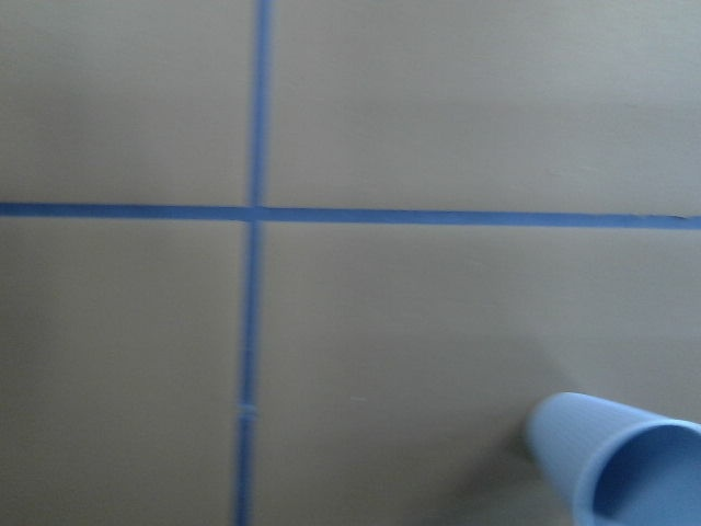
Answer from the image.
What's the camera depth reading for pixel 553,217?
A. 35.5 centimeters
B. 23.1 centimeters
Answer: A
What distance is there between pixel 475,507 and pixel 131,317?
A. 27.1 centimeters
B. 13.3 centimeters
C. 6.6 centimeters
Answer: A
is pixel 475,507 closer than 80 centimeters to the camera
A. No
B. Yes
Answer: B
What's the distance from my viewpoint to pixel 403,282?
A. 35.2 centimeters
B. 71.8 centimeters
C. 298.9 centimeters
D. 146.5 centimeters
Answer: A
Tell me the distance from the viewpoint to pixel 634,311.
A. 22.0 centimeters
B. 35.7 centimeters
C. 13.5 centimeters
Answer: B
